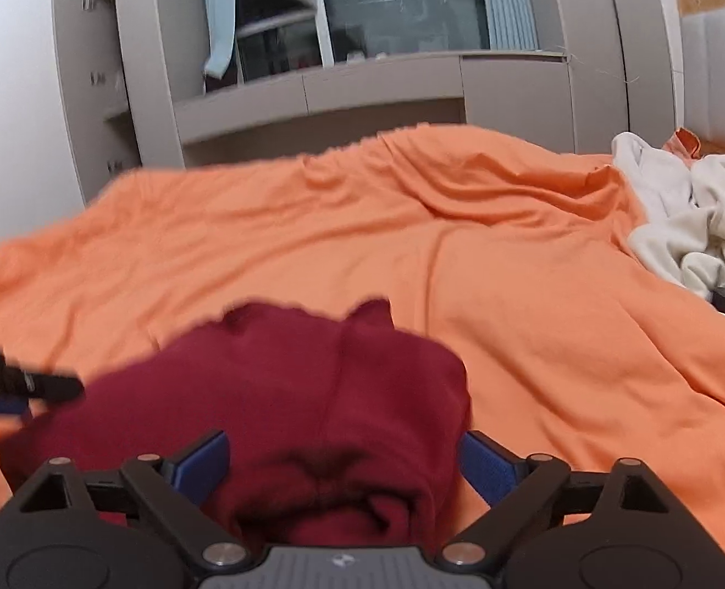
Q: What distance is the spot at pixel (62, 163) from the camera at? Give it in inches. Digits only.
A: 64.8
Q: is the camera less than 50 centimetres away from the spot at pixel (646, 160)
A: No
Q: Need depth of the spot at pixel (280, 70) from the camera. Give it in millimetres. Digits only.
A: 2305
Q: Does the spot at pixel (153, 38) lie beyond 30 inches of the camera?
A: Yes
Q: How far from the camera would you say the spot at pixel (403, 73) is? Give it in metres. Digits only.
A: 1.562
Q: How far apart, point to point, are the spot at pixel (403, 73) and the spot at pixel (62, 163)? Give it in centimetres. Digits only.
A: 175.1
